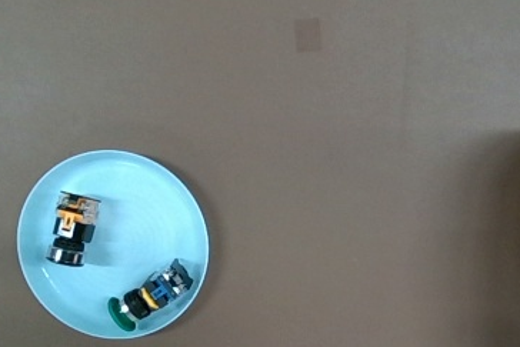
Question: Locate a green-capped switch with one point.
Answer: (155,293)

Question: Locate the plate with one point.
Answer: (143,196)

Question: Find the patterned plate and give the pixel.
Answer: No patterned plate in this image

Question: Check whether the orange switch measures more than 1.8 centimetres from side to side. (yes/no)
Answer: Yes

